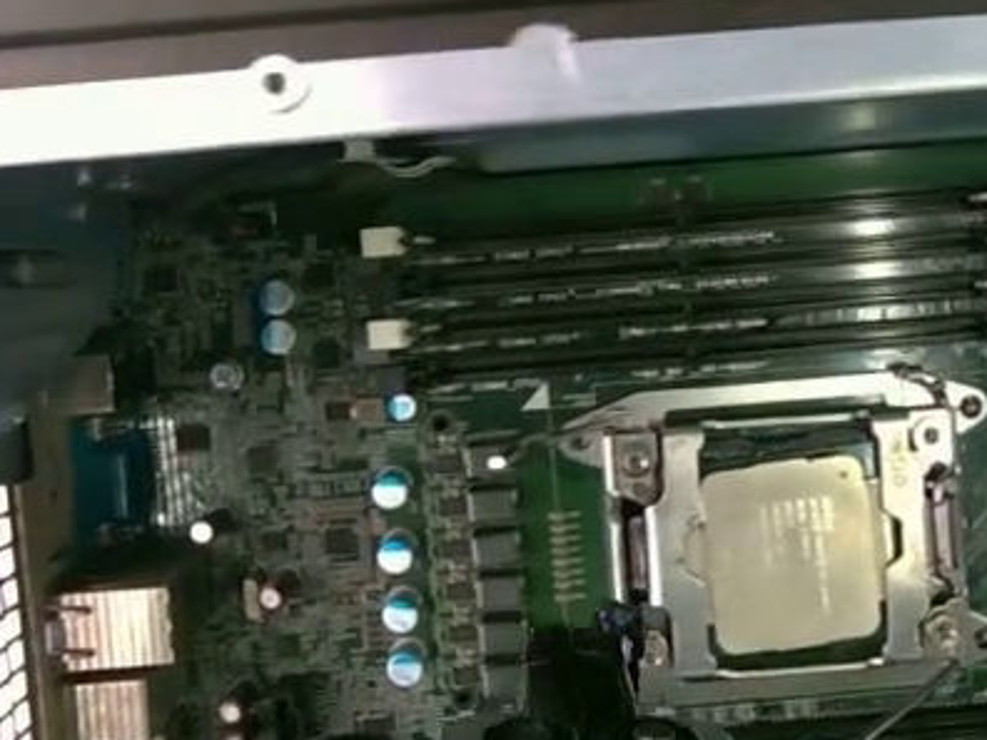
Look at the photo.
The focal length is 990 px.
Could you tell me the width of the cpu in cm? Return JSON. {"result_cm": 4.2}
How far is the cpu from me, looking through this camera in cm? Return JSON. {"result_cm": 22.9}
Could you tell me how far apart the motherboard socket at x=646, y=544 and the cpu at x=796, y=549 really are in cm? Return JSON. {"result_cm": 3.5}
